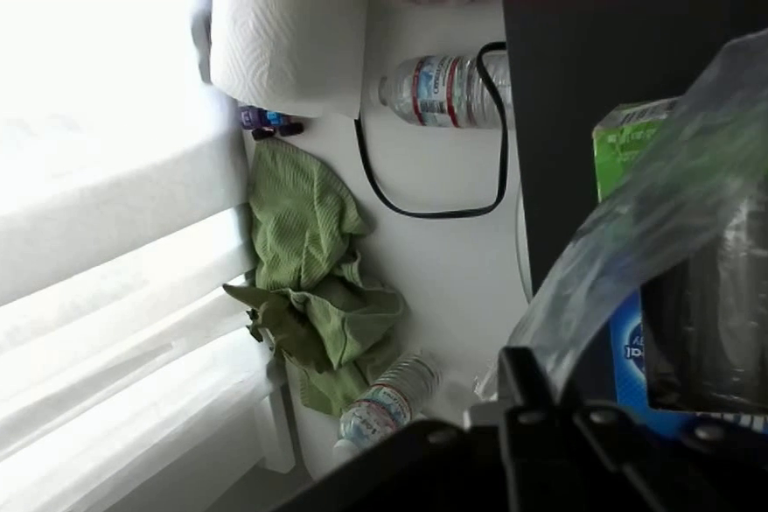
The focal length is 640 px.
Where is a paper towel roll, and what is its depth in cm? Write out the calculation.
Location: (286, 42)
Opposite edges: (211, 53), (362, 59)
Size in the image = sqrt((362 - 211)^2 + (59 - 53)^2) = 151 px
True size: about 14.6 cm
Distance from the camera = focal length * true size / size in the image = 640 * 14.6 / 151 = 61.9 cm
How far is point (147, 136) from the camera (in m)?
0.671
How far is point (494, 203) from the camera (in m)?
0.656
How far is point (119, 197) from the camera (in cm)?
65.4
